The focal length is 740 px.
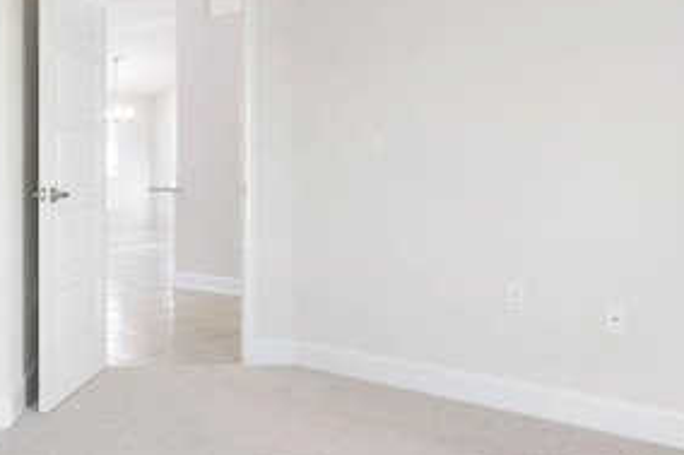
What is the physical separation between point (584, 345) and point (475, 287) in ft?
1.66

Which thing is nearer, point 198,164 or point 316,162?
point 316,162

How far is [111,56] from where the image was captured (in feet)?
31.0

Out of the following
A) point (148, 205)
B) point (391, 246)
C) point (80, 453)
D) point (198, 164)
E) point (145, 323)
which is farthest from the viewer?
point (148, 205)

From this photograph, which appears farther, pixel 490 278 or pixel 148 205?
pixel 148 205

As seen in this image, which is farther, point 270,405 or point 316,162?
point 316,162

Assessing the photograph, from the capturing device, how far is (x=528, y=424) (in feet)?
10.6

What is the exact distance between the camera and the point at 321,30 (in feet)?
12.8

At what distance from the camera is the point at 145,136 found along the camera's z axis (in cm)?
1209

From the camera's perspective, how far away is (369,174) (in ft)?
12.5

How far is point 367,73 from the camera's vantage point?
12.4 ft

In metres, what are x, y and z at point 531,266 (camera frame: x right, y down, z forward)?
(0.78, 0.15, 3.35)

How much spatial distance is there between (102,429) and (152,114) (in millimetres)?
9959

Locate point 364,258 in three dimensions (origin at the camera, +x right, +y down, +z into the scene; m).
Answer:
(0.10, 0.15, 3.85)

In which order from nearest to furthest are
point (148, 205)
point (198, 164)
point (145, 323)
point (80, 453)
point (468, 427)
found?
point (80, 453) → point (468, 427) → point (145, 323) → point (198, 164) → point (148, 205)

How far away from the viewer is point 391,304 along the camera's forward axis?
3766 mm

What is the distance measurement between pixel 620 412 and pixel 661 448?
0.64 feet

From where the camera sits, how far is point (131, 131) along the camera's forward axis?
11.9m

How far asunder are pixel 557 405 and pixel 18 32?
277 cm

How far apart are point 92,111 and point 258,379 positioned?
158 centimetres

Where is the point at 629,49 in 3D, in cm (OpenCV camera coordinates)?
(110, -71, 304)

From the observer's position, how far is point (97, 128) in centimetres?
358

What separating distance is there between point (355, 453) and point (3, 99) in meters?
1.93
